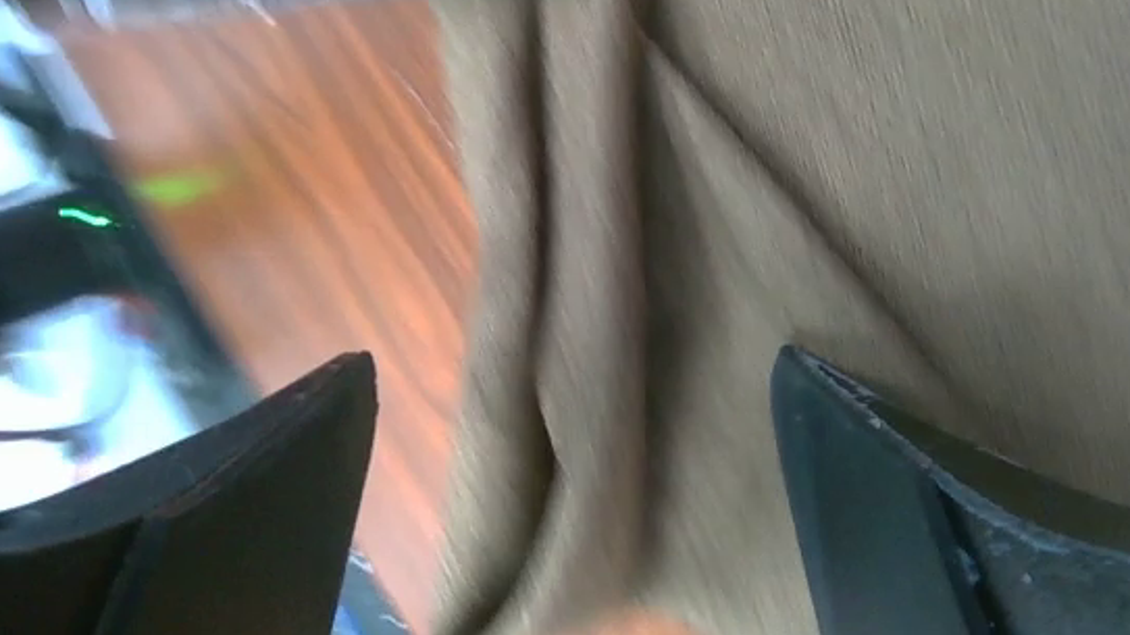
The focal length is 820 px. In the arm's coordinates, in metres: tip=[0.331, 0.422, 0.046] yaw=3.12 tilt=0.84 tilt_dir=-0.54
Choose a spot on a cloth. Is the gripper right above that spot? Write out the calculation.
Cloth: at (868, 94)
Going straight down, the gripper lands at: (642, 325)
Offset right in the picture ~ 0.035 m
Offset up in the picture ~ 0.052 m
Picture right, in the arm's axes = (cos(yaw), sin(yaw)) = (cos(3.12), sin(3.12)) = (-1.000, 0.022)
Picture up, in the arm's axes = (-sin(yaw), cos(yaw)) = (-0.022, -1.000)
Move = offset right * picture right + offset up * picture up = 0.035 * (-1.000, 0.022) + 0.052 * (-0.022, -1.000) = (-0.036, -0.051) m
New position = tip + move = (0.331, 0.422) + (-0.036, -0.051) = (0.295, 0.371) m
Distance to move = sqrt((-0.036)**2 + (-0.051)**2) = 0.062 m
Lined up (within 0.02 m)? 0.062 >= 0.02, so no
